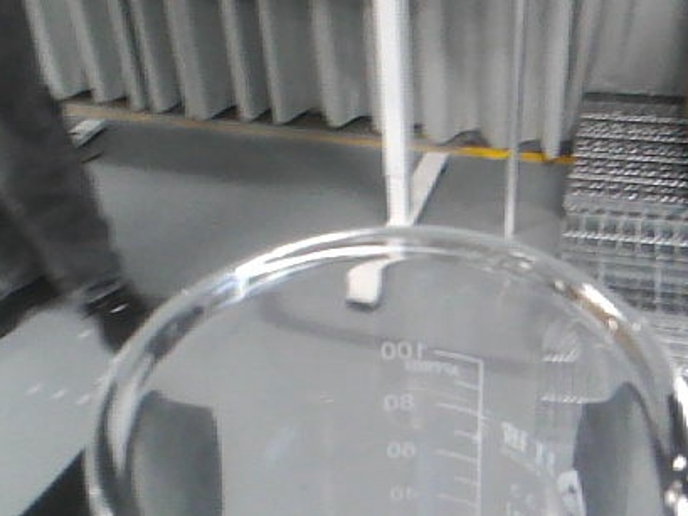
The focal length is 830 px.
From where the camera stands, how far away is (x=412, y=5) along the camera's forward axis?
6.885 feet

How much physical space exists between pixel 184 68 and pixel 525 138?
3.227ft

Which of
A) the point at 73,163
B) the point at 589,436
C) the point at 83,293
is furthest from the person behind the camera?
the point at 83,293

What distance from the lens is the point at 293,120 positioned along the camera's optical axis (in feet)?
7.951

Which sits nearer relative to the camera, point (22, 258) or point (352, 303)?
point (352, 303)

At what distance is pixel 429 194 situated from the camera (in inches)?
81.92

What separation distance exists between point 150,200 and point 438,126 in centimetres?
78.6

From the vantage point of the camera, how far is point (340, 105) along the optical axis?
2.330 metres

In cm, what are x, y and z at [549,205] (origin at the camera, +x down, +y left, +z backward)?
(-12.5, -49.2, -196.3)

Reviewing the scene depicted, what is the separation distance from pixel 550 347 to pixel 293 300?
0.129 feet

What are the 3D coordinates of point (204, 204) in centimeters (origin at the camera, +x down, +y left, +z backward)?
(-13.7, 35.2, -212.9)

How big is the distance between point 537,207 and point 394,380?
1887 millimetres

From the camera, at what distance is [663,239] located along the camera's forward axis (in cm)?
157.7

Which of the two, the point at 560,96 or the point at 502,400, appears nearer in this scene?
the point at 502,400

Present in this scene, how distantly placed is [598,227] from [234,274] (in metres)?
1.589

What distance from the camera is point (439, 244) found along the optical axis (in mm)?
129

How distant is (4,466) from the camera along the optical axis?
147.6 centimetres

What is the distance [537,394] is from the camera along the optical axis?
0.401ft

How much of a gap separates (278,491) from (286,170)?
6.967 ft

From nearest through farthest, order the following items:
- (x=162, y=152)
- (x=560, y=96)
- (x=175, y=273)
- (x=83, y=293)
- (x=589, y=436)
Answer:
(x=589, y=436) → (x=83, y=293) → (x=175, y=273) → (x=560, y=96) → (x=162, y=152)

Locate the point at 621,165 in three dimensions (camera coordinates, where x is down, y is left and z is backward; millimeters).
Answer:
(-198, -593, -1743)

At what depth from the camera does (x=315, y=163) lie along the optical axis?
2246mm

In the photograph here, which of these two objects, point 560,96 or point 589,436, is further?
point 560,96
